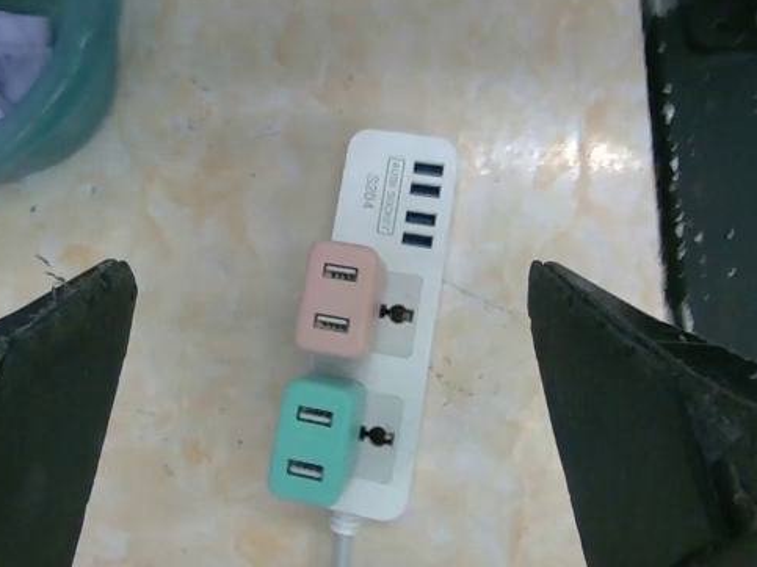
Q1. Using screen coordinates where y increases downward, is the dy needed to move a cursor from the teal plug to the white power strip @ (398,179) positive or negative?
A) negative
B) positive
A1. A

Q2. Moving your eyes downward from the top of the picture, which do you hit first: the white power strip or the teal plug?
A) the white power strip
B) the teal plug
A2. A

